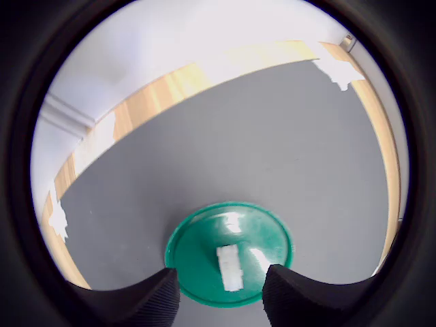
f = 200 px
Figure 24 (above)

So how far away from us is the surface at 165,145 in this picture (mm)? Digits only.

126

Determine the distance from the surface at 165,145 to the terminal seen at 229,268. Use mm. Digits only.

89

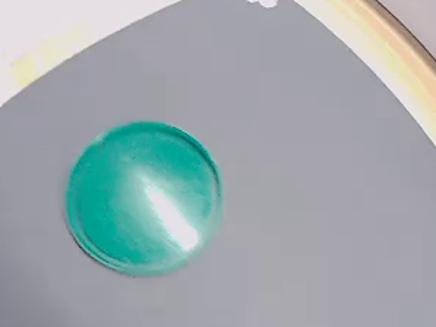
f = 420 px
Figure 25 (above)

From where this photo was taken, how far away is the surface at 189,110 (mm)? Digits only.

254

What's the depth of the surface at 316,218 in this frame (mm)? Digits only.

236

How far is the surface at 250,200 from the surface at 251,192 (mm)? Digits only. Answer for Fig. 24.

5

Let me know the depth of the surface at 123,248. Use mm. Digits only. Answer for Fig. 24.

117

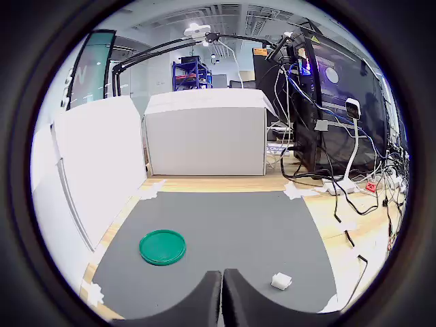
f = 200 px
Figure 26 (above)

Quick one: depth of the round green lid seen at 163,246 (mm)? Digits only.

289

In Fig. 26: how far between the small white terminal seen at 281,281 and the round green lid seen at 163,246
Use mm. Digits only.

202

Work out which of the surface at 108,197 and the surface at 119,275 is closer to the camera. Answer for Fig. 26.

surface at 119,275

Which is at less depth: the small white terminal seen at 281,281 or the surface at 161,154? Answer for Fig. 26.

small white terminal seen at 281,281

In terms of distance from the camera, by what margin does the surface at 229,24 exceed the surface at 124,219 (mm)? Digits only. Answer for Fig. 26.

3047

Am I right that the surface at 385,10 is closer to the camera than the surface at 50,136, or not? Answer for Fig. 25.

no

